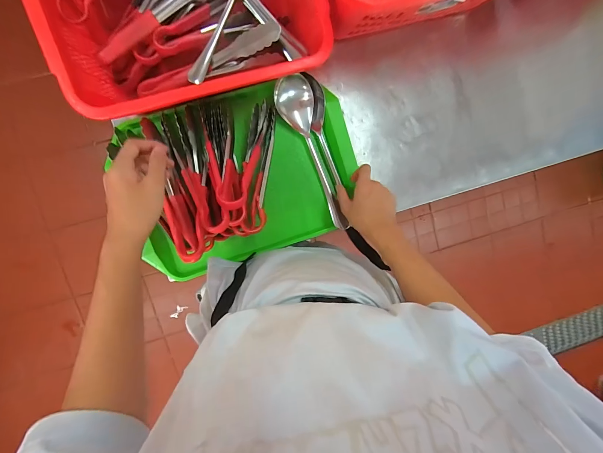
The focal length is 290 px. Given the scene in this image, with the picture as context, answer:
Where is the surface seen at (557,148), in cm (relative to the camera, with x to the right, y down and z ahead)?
(55.9, -17.1, 63.1)

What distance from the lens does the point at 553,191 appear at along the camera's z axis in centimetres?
145.0

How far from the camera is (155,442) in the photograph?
227 millimetres

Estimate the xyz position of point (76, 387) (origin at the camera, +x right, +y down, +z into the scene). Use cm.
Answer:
(-21.9, 15.7, 28.2)

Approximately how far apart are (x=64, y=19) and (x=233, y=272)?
0.443 meters

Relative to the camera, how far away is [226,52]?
1.528ft

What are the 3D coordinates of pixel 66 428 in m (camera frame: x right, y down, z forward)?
(-0.207, 0.178, 0.255)

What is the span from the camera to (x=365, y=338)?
0.281 m

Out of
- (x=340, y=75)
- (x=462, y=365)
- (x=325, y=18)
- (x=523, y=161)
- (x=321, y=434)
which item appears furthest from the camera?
(x=523, y=161)

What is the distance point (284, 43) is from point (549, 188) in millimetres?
1590

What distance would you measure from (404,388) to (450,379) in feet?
0.141

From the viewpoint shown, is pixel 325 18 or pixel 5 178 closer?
pixel 325 18

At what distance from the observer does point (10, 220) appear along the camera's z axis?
1.389 meters

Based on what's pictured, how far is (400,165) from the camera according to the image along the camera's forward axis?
23.47 inches

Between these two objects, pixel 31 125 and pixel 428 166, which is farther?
pixel 31 125

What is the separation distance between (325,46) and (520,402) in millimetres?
487

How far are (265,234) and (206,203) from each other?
0.144 metres

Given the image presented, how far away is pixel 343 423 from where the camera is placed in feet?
0.676

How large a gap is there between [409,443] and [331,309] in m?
0.132

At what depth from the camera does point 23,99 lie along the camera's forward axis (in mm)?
1379

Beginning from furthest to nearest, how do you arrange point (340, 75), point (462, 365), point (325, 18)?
point (340, 75) > point (325, 18) > point (462, 365)

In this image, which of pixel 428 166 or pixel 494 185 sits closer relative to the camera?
pixel 428 166

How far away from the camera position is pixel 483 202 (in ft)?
4.621
